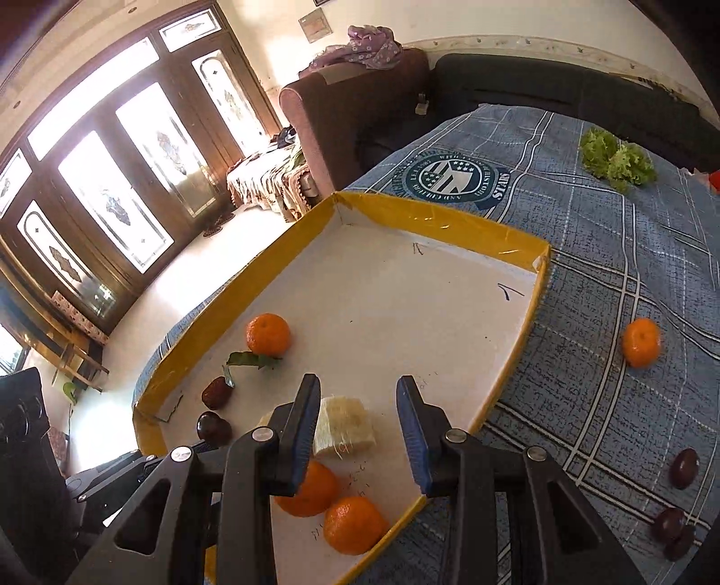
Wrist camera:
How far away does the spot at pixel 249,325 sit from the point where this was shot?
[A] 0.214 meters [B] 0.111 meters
A
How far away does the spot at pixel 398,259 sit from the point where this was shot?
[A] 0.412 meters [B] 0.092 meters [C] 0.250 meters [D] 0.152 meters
C
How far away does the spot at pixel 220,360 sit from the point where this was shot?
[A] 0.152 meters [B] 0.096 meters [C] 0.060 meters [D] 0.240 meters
D
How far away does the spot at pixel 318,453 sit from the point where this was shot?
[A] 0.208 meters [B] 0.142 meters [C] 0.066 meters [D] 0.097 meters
B
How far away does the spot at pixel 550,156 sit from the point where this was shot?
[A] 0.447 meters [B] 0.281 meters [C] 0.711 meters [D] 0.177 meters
B
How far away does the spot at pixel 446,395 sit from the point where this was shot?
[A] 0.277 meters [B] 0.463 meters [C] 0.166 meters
C
